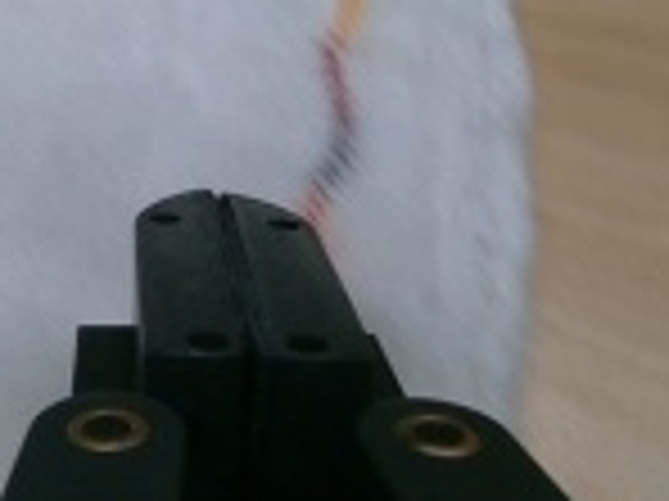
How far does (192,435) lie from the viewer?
0.254ft

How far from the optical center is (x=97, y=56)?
15.0cm

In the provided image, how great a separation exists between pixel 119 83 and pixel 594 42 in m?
0.08

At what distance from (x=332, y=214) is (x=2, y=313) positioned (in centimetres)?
4.9

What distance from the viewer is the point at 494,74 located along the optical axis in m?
0.16

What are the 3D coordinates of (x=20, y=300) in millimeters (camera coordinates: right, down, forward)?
(-43, 7, 130)

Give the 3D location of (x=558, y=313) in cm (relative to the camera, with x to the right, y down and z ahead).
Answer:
(3.0, 0.9, 14.4)

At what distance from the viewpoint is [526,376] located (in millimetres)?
139

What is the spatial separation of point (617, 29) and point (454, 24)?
1.04 inches

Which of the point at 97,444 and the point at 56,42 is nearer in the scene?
the point at 97,444

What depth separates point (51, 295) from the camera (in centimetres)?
13.1

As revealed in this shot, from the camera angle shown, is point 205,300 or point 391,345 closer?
point 205,300

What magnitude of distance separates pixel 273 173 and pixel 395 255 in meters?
0.02

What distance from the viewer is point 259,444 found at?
0.257 ft

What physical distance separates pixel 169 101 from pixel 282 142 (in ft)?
0.06

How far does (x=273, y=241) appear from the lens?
9.6 centimetres

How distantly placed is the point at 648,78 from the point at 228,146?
0.07 meters

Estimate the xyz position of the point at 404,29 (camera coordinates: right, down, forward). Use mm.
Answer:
(10, -36, 163)

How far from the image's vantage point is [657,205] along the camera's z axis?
0.16 meters

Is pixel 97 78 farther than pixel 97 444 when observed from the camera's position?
Yes

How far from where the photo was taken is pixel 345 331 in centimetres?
8.1
